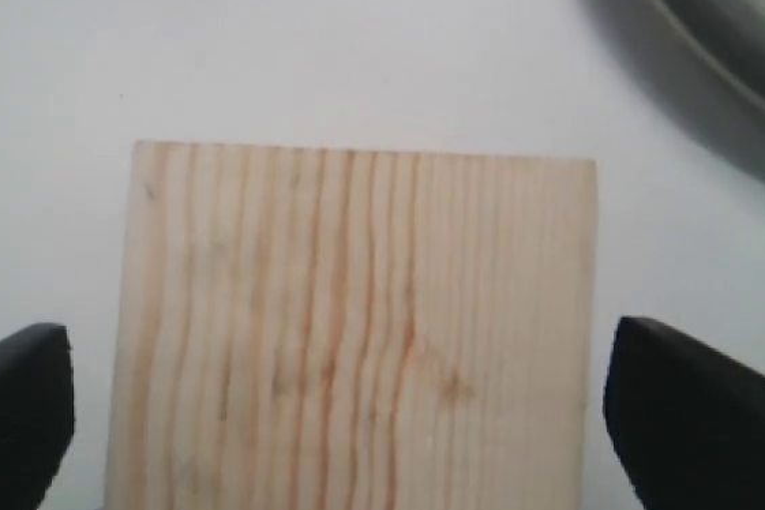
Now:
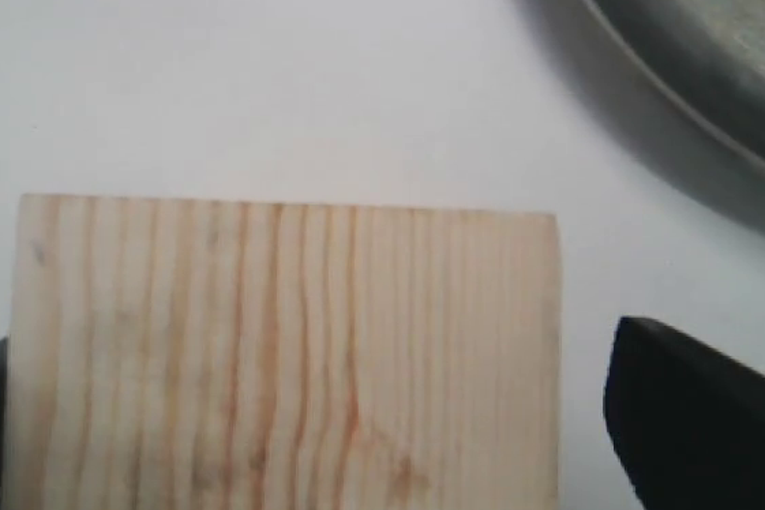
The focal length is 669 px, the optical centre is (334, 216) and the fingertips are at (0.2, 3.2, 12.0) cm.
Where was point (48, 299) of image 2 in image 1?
[156, 230]
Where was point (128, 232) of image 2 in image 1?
[224, 174]
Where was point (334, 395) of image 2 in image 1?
[394, 316]
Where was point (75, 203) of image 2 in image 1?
[181, 149]
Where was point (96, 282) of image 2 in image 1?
[195, 217]
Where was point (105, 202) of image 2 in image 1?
[205, 148]
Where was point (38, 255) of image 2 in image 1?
[149, 193]
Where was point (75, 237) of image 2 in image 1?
[180, 178]
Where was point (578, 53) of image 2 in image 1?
[625, 24]
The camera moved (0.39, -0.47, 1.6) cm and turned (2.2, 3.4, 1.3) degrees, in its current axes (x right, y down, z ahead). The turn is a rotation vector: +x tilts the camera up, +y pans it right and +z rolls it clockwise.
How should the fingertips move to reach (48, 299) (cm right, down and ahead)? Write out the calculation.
In image 1: (156, 230)
Lens distortion: small
Without the rotation = (156, 230) rotated by (-2.2, -3.4, -1.3) degrees = (113, 261)
Shift in x = 113 - 48 = 65 px
Pixels from centre = 113 - 334 = -221 px
Depth = (focal length * move right - pixels from centre * move ahead) / shift = (669 * 0.39 - (-221) * 1.6) / 65 = (260.91 - (-353.6)) / 65 = 614.51 / 65 = 9.5 cm
Right of the camera = (x - centre x) * depth / focal length = (48 - 334) * 9.5 / 669 = -4.1 cm
Down from the camera = (y - centre y) * depth / focal length = (299 - 216) * 9.5 / 669 = 1.2 cm
Offset = (right, down, depth) - fingertips = (-4.1, 1.2, 9.5) - (0.2, 3.2, 12.0) = (-4.3, -2.0, -2.5) cm
Would closing now pinch that exact spot? no
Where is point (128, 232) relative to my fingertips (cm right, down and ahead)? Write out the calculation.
In image 1: (224, 174)
Lens distortion: small
Without the rotation = (224, 174) rotated by (-2.2, -3.4, -1.3) degrees = (182, 202)
Shift in x = 182 - 128 = 54 px
Pixels from centre = 182 - 334 = -152 px
Depth = (focal length * move right - pixels from centre * move ahead) / shift = (669 * 0.39 - (-152) * 1.6) / 54 = (260.91 - (-243.2)) / 54 = 504.11 / 54 = 9.3 cm
Right of the camera = (x - centre x) * depth / focal length = (128 - 334) * 9.3 / 669 = -2.9 cm
Down from the camera = (y - centre y) * depth / focal length = (232 - 216) * 9.3 / 669 = 0.2 cm
Offset = (right, down, depth) - fingertips = (-2.9, 0.2, 9.3) - (0.2, 3.2, 12.0) = (-3.1, -3.0, -2.7) cm
Would closing now pinch that exact spot? no
